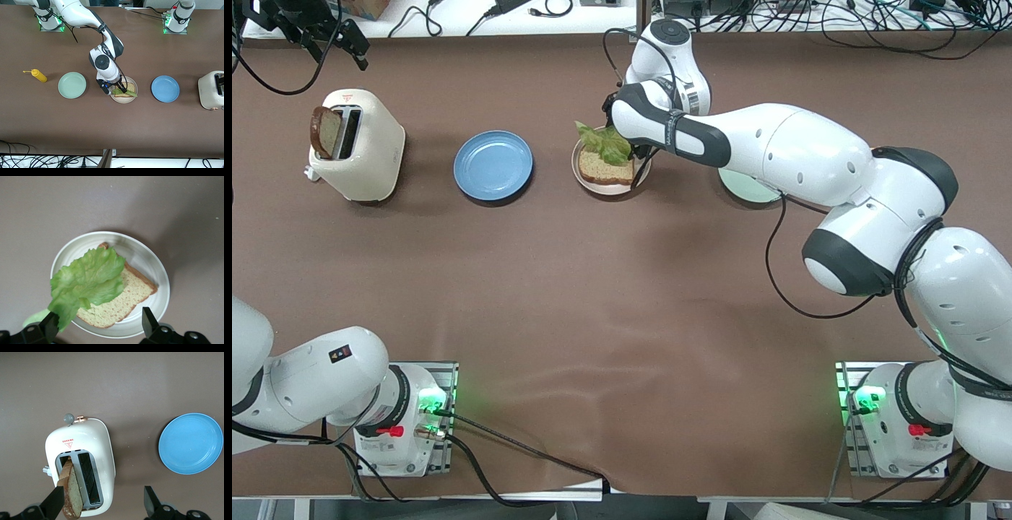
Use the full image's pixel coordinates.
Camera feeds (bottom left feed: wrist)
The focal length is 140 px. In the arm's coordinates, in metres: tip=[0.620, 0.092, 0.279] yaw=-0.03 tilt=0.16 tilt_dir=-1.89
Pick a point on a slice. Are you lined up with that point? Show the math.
Slice: pixel (71, 492)
Spot straight below the gripper: (114, 435)
Error right in the picture ≈ -0.075 m
Error up in the picture ≈ -0.066 m
Picture right, in the arm's axes = (cos(yaw), sin(yaw)) = (cos(-0.03), sin(-0.03)) = (1.000, -0.030)
Picture up, in the arm's axes = (-sin(yaw), cos(yaw)) = (0.030, 1.000)
Move = error right · picture right + error up · picture up = -0.075 · (1.000, -0.030) + (-0.066) · (0.030, 1.000) = (-0.077, -0.064) m
Goal = tip + move = (0.620, 0.092) + (-0.077, -0.064) = (0.543, 0.028) m
Length of the move = √((-0.077)² + (-0.064)²) = 0.100 m
Lined up (within 0.02 m)? 0.100 ≥ 0.02, so no
